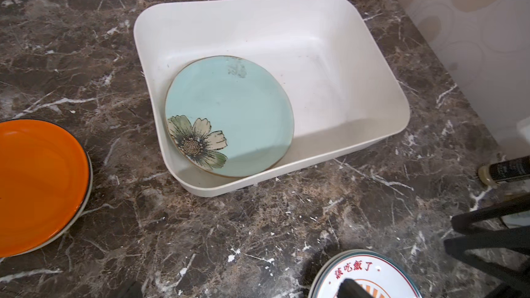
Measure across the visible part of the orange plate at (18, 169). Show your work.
Physical span ~ 15.0 cm
Edges: (17, 119), (17, 253)
Span in the image = 253 - 119 = 134 px
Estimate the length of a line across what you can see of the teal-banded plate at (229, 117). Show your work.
Physical span ~ 18.8 cm
Edges: (167, 127), (290, 105)
Span in the image = sqrt((290 - 167)**2 + (127 - 105)**2) = 125 px
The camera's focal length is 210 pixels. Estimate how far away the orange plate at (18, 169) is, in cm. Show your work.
Distance = focal length * physical span / span in the image = 210 * 15.0 / 134 = 23.5 cm
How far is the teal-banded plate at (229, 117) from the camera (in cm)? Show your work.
Distance = focal length * physical span / span in the image = 210 * 18.8 / 125 = 31.6 cm
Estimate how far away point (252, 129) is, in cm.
31.7
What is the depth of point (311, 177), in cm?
33.6
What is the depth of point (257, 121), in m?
0.32
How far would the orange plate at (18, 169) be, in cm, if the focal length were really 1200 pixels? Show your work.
Distance = focal length * physical span / span in the image = 1200 * 15.0 / 134 = 134.3 cm
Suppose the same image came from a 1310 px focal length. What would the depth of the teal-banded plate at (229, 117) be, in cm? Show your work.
Distance = focal length * physical span / span in the image = 1310 * 18.8 / 125 = 197.0 cm
